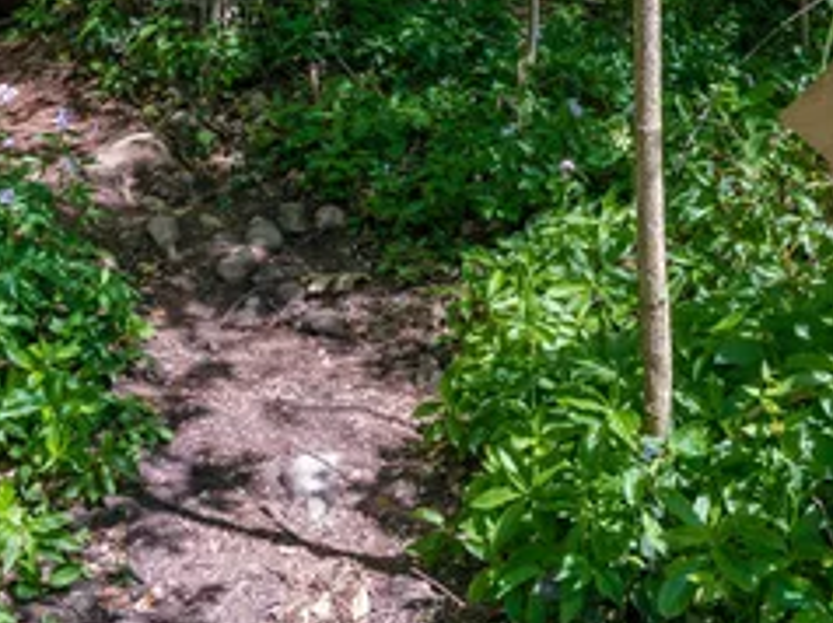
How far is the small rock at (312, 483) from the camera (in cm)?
323.2
